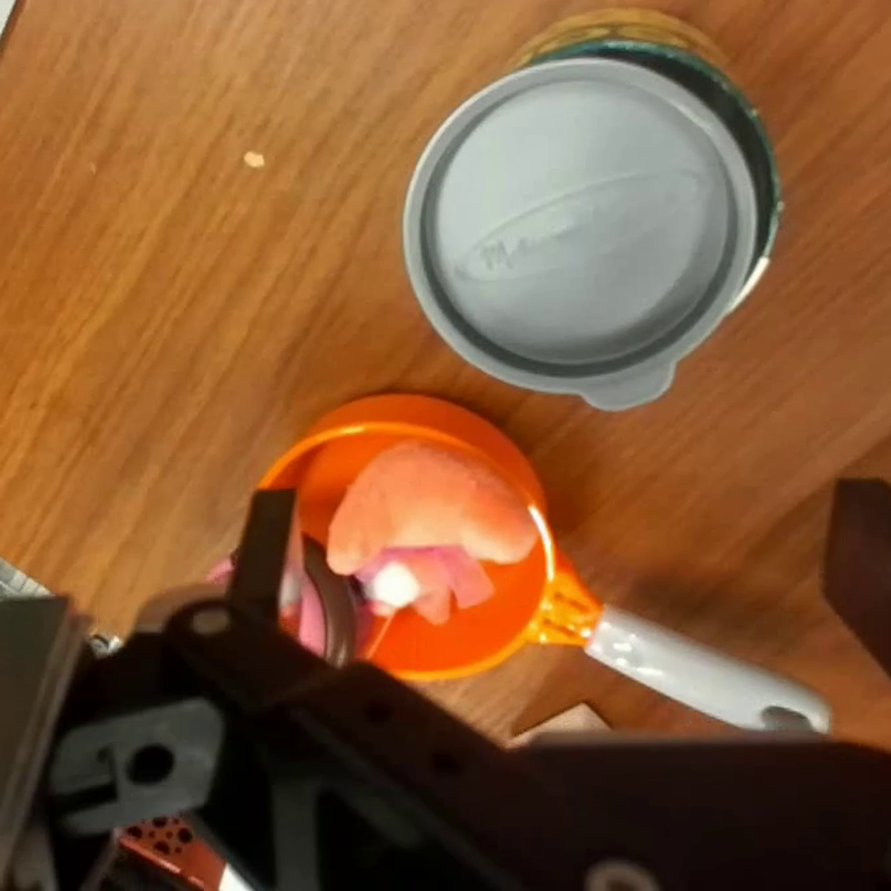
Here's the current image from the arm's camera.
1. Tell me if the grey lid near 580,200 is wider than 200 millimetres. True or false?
false
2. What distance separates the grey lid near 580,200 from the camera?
189 millimetres
